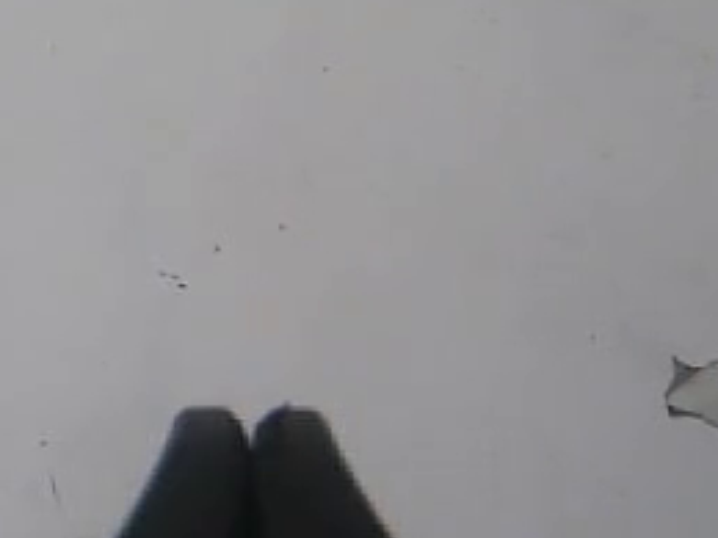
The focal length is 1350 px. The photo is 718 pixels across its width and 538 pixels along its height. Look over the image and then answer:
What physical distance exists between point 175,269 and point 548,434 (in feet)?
0.351

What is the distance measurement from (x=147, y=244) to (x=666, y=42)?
18.9 cm

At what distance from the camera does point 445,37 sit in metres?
0.444

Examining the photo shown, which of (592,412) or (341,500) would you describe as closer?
(341,500)

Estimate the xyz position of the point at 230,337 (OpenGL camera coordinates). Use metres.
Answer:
(-0.034, -0.018, -0.359)

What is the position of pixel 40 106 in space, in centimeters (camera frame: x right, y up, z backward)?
(-9.7, 5.0, -40.7)

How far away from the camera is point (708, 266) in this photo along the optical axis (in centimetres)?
39.1

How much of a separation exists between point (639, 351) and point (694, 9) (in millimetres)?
150

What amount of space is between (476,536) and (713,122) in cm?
16.8

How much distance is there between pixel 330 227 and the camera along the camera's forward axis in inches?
15.20

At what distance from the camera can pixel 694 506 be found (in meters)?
0.341

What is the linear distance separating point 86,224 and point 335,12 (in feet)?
0.401

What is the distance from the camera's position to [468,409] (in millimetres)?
352

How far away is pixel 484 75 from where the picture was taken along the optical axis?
1.423 ft

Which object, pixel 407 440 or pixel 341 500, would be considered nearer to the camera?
pixel 341 500

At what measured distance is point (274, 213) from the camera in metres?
0.388

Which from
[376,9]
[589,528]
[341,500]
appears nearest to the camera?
[341,500]

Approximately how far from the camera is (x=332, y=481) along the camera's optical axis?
10.3 cm

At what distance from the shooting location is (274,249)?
1.243 feet

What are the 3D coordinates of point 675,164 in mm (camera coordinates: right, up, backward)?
(94, 32, -416)

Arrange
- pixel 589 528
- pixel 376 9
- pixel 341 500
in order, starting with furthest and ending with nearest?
pixel 376 9
pixel 589 528
pixel 341 500
